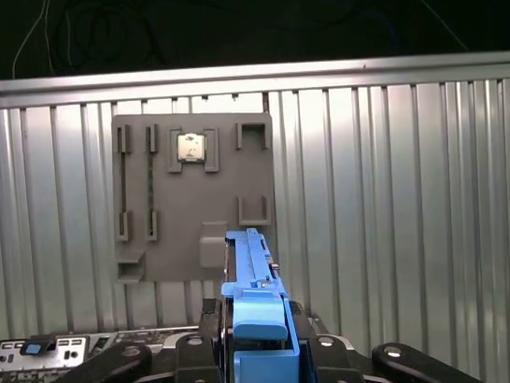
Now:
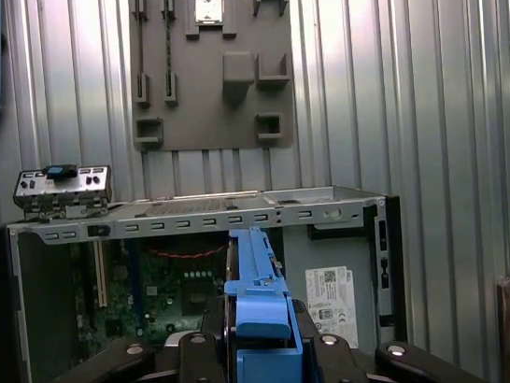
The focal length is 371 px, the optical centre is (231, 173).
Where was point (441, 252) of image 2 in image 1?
hidden
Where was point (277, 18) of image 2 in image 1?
[260, 151]
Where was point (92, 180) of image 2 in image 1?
[69, 355]
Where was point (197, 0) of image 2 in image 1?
[180, 137]
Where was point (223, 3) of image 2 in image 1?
[206, 140]
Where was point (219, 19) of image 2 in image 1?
[202, 156]
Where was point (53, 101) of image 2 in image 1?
[37, 230]
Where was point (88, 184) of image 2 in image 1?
[66, 359]
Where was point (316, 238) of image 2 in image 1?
out of view
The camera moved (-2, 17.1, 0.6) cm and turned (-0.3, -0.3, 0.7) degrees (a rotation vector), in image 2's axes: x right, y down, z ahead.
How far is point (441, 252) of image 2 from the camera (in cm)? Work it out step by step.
Match in image 1: hidden, so can't triangulate
Depth ≈ 49.5 cm
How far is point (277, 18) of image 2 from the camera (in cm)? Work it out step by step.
Match in image 1: (260, 151)
Lens distortion: small
Without the rotation = (260, 151) rotated by (0.3, 0.3, -0.7) degrees = (262, 149)
Shift in y = 149 - 18 = 131 px
Pixels from centre = 149 - 173 = -24 px
Depth = (focal length · move down - pixels from centre · move ahead) / shift = (371 · 17.1 - (-24) · 0.6) / 131 = (6344.1 - (-14.4)) / 131 = 6358.5 / 131 = 48.5 cm
